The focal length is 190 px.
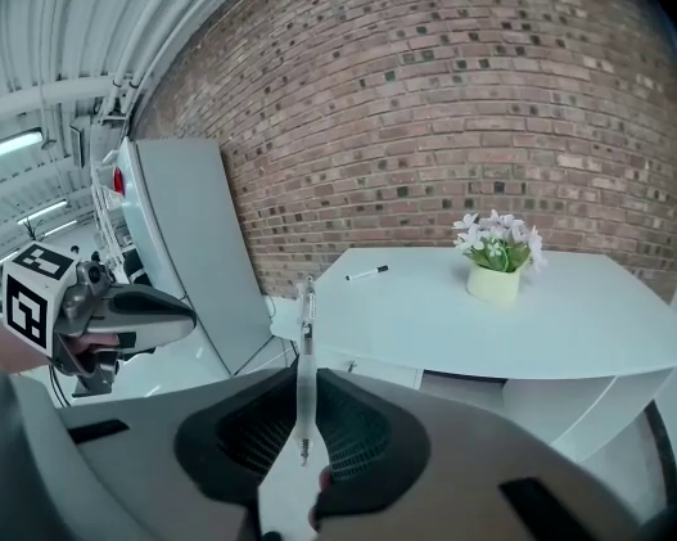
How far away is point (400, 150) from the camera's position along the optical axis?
2.423 ft

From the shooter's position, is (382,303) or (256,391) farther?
(382,303)

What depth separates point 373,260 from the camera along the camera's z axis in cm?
78.7

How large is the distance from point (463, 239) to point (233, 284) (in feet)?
4.166

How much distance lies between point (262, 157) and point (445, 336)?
120.5cm

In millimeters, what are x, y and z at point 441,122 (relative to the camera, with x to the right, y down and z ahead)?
(419, -571, 625)

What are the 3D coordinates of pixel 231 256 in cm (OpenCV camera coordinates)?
(-70.6, -9.7, 117.0)

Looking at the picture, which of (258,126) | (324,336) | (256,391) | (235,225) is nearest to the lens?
(256,391)

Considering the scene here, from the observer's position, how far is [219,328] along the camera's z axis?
108.2cm

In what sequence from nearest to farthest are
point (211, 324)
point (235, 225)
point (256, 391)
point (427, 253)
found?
point (256, 391) < point (427, 253) < point (211, 324) < point (235, 225)

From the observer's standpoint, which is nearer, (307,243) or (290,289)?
(307,243)

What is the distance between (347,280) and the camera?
2.148 feet

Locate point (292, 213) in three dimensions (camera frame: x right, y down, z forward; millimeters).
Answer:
(-264, -332, 1083)

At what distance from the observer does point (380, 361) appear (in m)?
0.343

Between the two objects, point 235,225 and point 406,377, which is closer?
point 406,377

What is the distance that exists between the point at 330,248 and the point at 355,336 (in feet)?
2.377

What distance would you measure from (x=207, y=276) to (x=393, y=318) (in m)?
1.074

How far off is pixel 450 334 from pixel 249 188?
50.55 inches

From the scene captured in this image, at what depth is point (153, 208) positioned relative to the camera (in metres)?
0.687

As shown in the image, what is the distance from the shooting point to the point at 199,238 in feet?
3.109

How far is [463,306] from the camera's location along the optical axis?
441 millimetres

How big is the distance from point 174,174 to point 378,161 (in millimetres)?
1052

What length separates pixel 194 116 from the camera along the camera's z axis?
1017 mm
